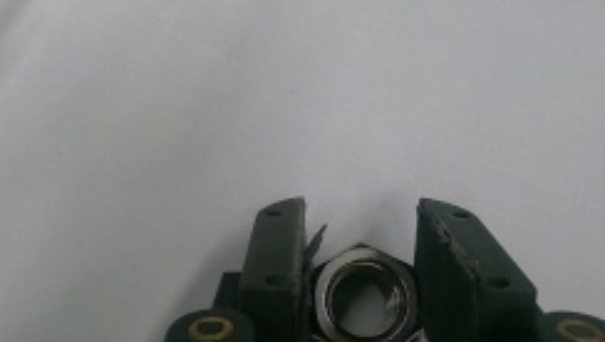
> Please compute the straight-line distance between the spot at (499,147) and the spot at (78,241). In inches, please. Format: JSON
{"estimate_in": 3.8}
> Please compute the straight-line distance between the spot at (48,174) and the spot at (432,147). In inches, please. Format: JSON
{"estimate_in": 3.4}
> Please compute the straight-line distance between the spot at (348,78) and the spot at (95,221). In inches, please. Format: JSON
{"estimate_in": 2.6}
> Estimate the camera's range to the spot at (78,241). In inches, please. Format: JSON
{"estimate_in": 4.4}
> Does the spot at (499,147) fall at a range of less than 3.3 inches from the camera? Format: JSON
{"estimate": false}
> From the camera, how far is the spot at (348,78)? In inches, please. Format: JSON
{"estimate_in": 5.1}
